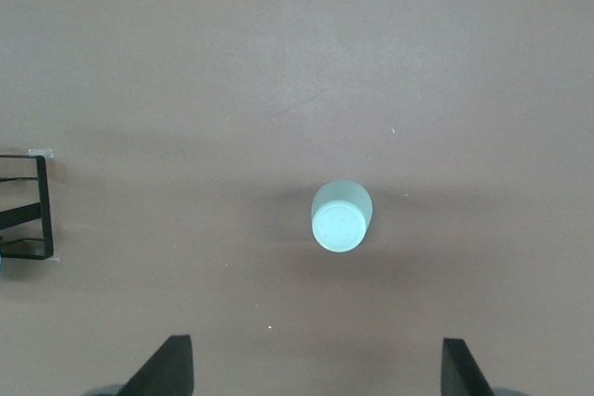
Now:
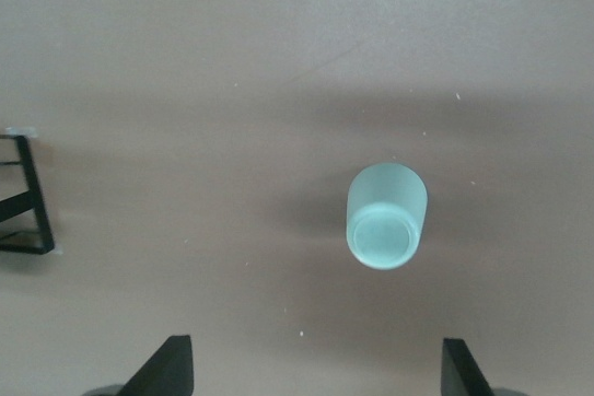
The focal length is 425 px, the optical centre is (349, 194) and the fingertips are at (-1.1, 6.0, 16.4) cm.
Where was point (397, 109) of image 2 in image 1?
[350, 139]
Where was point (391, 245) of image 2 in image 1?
[345, 232]
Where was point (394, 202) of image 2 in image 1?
[348, 201]
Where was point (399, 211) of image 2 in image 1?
[352, 207]
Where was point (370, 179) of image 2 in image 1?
[329, 189]
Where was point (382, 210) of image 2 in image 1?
[339, 205]
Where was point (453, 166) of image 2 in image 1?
[391, 182]
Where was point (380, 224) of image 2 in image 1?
[337, 216]
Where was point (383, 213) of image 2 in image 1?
[339, 208]
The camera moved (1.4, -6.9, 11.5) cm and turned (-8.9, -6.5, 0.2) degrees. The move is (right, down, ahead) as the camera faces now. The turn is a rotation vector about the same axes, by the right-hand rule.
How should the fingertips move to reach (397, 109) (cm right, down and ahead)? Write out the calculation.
In image 1: (350, 139)
Lens distortion: small
Without the rotation = (350, 139) rotated by (8.9, 6.5, -0.2) degrees = (399, 69)
Parallax in y = 69 - 109 = -40 px
Pixels from centre = 69 - 194 = -125 px
Depth = (focal length · move down - pixels from centre · move ahead) / parallax = (425 · (-6.9) - (-125) · 11.5) / (-40) = (-2932.5 - (-1437.5)) / (-40) = -1495 / (-40) = 37.4 cm
Right of the camera = (x - centre x) · depth / focal length = (397 - 349) · 37.4 / 425 = 4.2 cm
Down from the camera = (y - centre y) · depth / focal length = (109 - 194) · 37.4 / 425 = -7.5 cm
Offset = (right, down, depth) - fingertips = (4.2, -7.5, 37.4) - (-1.1, 6.0, 16.4) = (5.3, -13.5, 21.0) cm
If I closed now, would that point be between the fingertips? no
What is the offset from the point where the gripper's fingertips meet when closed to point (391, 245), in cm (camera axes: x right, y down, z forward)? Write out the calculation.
In image 1: (345, 232)
Lens distortion: small
Without the rotation = (345, 232) rotated by (8.9, 6.5, -0.2) degrees = (393, 166)
Parallax in y = 166 - 245 = -79 px
Pixels from centre = 166 - 194 = -28 px
Depth = (focal length · move down - pixels from centre · move ahead) / parallax = (425 · (-6.9) - (-28) · 11.5) / (-79) = (-2932.5 - (-322)) / (-79) = -2610.5 / (-79) = 33.0 cm
Right of the camera = (x - centre x) · depth / focal length = (391 - 349) · 33.0 / 425 = 3.3 cm
Down from the camera = (y - centre y) · depth / focal length = (245 - 194) · 33.0 / 425 = 4.0 cm
Offset = (right, down, depth) - fingertips = (3.3, 4.0, 33.0) - (-1.1, 6.0, 16.4) = (4.4, -2.0, 16.6) cm
If I closed now, would that point be between the fingertips? no
